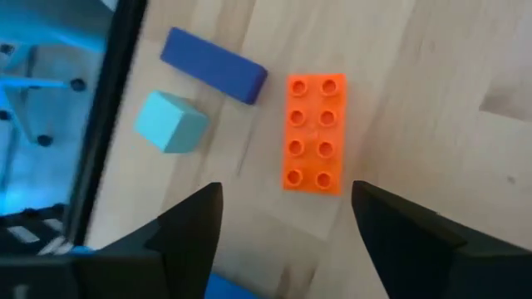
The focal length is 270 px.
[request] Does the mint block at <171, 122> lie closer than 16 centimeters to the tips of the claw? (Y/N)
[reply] Y
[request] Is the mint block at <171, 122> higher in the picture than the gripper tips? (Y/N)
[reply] Y.
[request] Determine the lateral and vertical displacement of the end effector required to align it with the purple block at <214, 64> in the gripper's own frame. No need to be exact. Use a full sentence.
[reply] In the tool frame, pointing the fingers straight at the purple block at <214, 64> calls for a shift of 4 centimeters left and 5 centimeters up.
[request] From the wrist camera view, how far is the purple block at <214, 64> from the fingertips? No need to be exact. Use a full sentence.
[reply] The purple block at <214, 64> lies roughly 10 centimeters from the fingertips.
